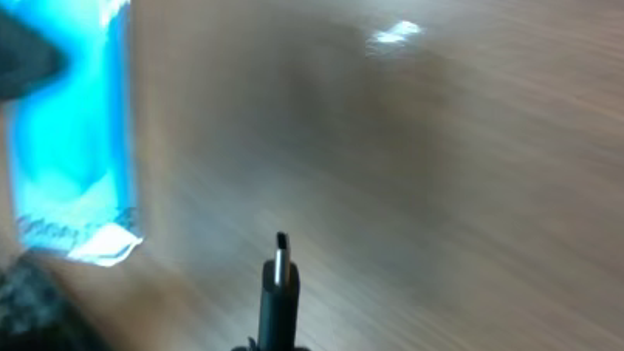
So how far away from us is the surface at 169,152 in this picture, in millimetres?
about 424 millimetres

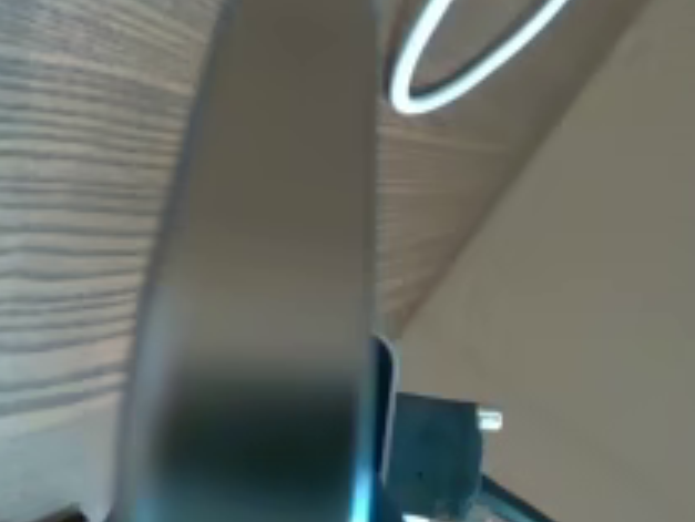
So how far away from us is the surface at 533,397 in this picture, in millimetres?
about 798 millimetres

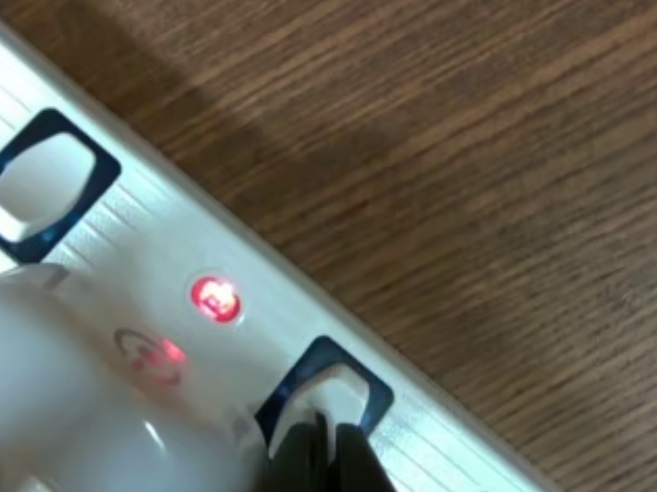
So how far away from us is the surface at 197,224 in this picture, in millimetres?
about 103 millimetres

